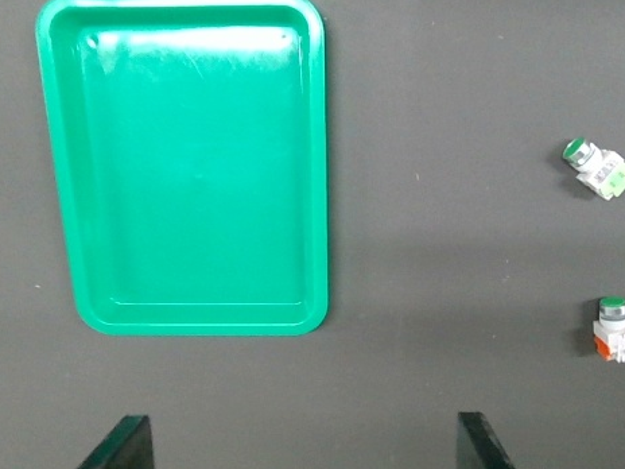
**What's the depth to the green tray seen at (181, 165) in metres?**
0.540

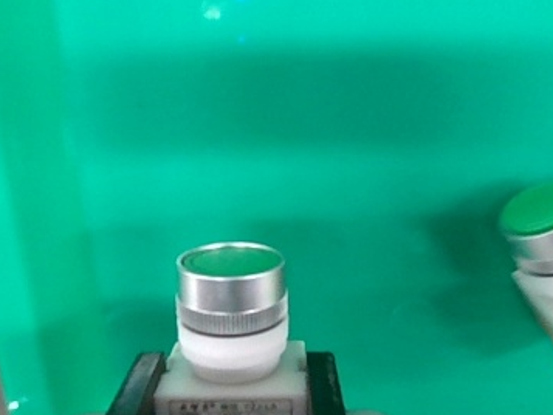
**What's the depth to the point at (528, 169) in metres?**
0.189

